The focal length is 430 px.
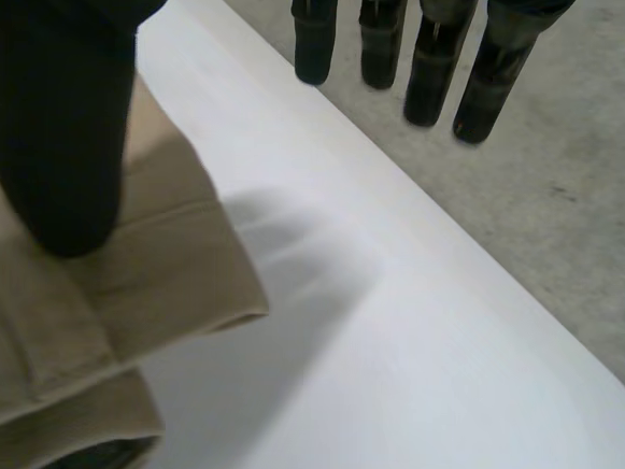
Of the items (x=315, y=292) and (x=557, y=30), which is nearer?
(x=315, y=292)

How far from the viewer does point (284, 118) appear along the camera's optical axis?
0.397 m

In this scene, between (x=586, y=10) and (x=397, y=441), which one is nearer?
(x=397, y=441)

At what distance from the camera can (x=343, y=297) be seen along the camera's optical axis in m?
0.232

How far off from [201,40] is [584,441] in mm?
473

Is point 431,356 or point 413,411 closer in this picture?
point 413,411

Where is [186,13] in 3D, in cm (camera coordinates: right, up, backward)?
(-13.6, 24.0, -44.8)

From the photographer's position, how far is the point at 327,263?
0.821 feet

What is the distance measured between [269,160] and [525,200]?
1.141 ft

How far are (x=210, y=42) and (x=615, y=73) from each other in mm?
424

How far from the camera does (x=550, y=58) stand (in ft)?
1.534

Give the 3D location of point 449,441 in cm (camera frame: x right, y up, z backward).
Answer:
(6.7, -10.1, -21.0)

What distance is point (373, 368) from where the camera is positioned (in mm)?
207

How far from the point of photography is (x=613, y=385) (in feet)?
1.579

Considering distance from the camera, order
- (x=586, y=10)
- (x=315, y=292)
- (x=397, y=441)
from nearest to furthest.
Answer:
(x=397, y=441), (x=315, y=292), (x=586, y=10)

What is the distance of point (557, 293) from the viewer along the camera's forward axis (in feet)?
1.701

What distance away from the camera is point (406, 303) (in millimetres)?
275

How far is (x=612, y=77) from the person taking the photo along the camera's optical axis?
17.66 inches

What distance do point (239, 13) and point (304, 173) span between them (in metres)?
0.404

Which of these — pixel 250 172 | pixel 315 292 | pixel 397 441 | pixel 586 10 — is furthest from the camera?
pixel 586 10

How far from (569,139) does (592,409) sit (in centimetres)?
28.1

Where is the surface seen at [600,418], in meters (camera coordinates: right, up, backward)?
(0.251, -0.161, -0.376)

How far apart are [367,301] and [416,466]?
0.087 metres
